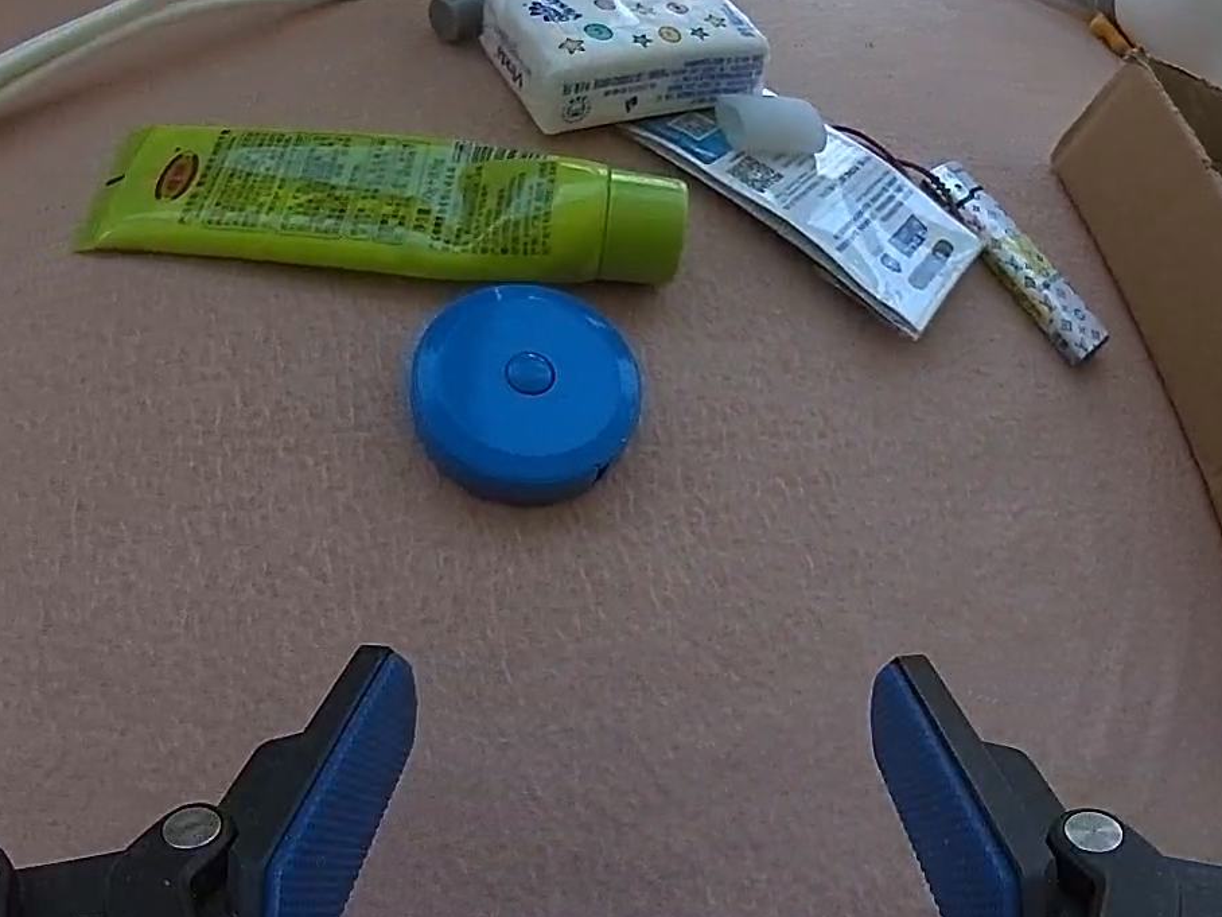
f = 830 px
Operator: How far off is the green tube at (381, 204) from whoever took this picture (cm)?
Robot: 18.8 cm
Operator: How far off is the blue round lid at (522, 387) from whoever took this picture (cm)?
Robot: 17.2 cm
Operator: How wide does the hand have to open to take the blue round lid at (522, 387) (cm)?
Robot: 4.9 cm
